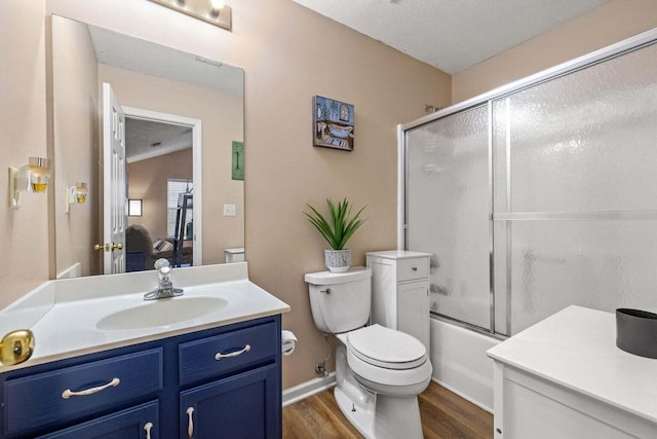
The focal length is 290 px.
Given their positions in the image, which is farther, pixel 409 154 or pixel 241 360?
pixel 409 154

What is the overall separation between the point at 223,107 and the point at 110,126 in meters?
0.52

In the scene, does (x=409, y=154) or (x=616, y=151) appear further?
(x=409, y=154)

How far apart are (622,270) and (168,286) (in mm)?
2077

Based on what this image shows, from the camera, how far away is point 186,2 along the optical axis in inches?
56.8

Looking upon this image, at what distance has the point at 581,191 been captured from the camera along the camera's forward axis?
147cm

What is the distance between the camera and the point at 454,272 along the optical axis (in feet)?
6.64

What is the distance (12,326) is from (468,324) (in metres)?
2.15

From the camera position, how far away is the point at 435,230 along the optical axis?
213 cm

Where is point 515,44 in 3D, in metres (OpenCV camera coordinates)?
(1.40, -1.31, 2.18)

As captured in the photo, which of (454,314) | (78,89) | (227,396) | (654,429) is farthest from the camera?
(454,314)

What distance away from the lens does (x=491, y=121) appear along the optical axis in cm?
179

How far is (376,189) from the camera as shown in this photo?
2.18 metres

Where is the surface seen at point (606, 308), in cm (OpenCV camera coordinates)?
(134, 43, 141)

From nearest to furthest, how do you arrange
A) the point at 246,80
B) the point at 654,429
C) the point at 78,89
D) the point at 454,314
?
the point at 654,429
the point at 78,89
the point at 246,80
the point at 454,314

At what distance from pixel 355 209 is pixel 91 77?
156cm

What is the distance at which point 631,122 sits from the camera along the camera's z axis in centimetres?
133

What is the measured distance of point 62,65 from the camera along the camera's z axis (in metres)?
1.19

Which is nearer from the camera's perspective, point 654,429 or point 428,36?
point 654,429

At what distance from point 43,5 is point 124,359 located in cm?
140

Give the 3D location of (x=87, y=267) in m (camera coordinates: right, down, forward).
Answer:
(-1.02, 0.20, 1.24)

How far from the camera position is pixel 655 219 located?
125 cm

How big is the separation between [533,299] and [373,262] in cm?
94
